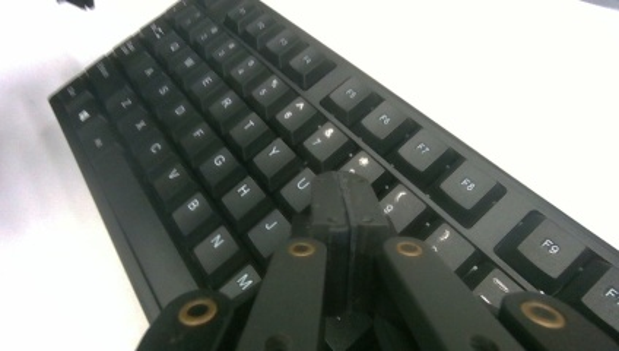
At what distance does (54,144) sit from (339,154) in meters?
0.173

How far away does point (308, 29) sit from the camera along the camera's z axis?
0.186 metres

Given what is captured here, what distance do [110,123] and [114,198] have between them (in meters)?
0.046

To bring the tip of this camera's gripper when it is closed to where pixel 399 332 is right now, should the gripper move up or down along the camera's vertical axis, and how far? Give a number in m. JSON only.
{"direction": "down", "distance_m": 0.025}

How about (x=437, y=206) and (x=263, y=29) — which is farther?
(x=263, y=29)

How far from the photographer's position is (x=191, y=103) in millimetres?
155

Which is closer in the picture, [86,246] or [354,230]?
[354,230]

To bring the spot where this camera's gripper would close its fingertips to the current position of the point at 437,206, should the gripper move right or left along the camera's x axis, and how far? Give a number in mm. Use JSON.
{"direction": "right", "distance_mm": 34}

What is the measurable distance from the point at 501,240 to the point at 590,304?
2.5 centimetres

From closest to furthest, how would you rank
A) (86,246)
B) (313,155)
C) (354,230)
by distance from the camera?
1. (354,230)
2. (313,155)
3. (86,246)

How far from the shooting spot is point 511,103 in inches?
5.51

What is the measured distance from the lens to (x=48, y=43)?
0.757ft

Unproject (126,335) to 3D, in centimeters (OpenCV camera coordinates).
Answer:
(-7.4, 6.5, 12.8)

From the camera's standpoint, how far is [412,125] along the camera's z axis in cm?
11.9

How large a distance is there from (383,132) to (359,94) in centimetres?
2.1

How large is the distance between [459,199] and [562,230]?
29mm

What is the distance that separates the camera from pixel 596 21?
0.492 ft

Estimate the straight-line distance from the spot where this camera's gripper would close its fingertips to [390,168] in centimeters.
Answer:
2.3

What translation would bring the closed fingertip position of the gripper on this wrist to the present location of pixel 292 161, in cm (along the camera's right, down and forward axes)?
(-1.5, -1.2, 1.1)

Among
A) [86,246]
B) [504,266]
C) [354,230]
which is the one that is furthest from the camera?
[86,246]

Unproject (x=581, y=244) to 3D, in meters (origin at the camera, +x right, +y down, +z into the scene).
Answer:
(0.078, 0.020, 0.090)

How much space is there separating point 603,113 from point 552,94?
1.9 centimetres

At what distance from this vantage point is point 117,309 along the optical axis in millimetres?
133

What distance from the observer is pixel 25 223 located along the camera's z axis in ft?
0.536

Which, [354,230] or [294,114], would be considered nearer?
[354,230]

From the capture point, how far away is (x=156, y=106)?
6.07 inches

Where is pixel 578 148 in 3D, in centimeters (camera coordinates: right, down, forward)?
(10.8, -1.1, 12.5)
